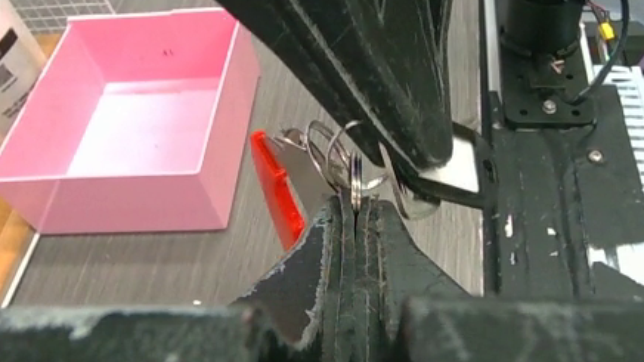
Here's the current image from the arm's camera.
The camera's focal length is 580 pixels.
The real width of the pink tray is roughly 17 centimetres.
